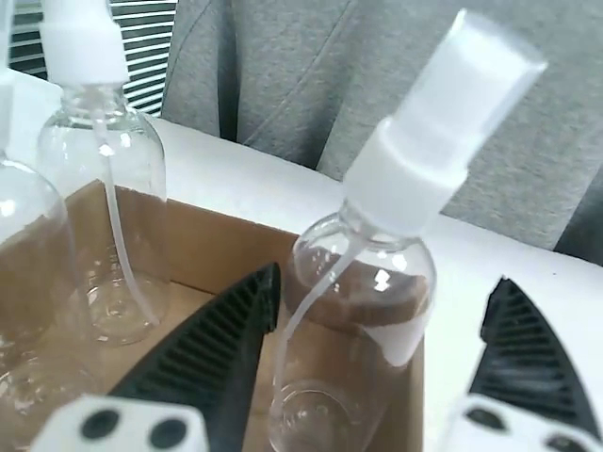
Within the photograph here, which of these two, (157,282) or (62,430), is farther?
(157,282)

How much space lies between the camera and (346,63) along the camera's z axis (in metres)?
0.303

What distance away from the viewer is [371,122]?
11.88 inches

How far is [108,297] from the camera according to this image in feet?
0.582

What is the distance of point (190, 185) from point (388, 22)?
0.571 ft

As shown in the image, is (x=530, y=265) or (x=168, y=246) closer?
(x=168, y=246)

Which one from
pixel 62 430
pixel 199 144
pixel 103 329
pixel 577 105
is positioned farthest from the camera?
pixel 199 144

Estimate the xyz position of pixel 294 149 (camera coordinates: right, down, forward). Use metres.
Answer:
(-0.014, -0.067, 0.368)

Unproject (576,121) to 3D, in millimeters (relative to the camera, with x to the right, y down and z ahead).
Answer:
(154, -61, 247)

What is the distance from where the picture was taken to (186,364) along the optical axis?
0.090 meters

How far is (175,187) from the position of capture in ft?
1.003

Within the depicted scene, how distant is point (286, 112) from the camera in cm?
35.2

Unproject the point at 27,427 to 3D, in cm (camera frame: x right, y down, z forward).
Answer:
(-10.0, 7.1, 14.9)

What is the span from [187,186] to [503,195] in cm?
22.0

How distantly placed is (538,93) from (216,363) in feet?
0.801

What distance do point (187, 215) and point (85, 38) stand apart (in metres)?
0.085

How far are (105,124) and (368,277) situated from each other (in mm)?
101

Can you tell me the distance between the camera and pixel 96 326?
179 mm

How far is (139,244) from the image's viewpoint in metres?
0.167

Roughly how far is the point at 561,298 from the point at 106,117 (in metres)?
0.264

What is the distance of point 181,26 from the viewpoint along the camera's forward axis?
380mm

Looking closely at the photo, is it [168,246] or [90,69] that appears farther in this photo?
[168,246]

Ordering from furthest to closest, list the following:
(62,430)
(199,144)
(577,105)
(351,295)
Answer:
(199,144), (577,105), (351,295), (62,430)
